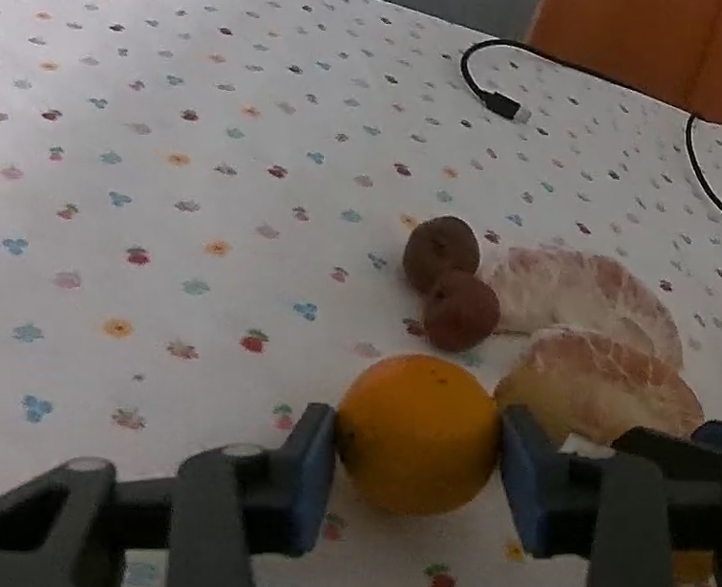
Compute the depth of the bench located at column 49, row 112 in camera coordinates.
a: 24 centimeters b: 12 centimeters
a: 24 centimeters
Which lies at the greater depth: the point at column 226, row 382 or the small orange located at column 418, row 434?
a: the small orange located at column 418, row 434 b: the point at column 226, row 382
b: the point at column 226, row 382
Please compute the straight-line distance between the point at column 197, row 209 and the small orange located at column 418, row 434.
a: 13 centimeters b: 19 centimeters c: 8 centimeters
a: 13 centimeters
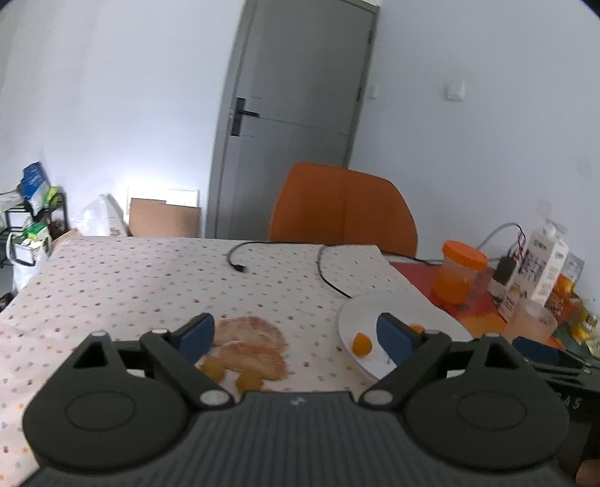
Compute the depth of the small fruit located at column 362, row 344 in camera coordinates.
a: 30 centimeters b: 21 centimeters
a: 30 centimeters
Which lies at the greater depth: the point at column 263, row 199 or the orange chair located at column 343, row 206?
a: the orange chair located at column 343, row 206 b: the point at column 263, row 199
b: the point at column 263, row 199
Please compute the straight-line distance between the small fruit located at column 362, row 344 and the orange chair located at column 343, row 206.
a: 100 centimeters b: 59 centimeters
b: 59 centimeters
